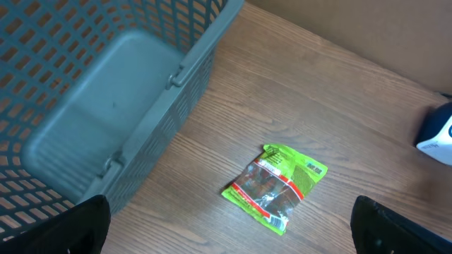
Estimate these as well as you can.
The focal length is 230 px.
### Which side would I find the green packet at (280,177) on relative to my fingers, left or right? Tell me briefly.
From what I can see, right.

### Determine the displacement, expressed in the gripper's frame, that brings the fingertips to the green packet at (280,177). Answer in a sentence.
Go 10.1 cm right, 20.9 cm down and 28.5 cm forward.

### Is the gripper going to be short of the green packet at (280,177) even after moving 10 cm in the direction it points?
Yes

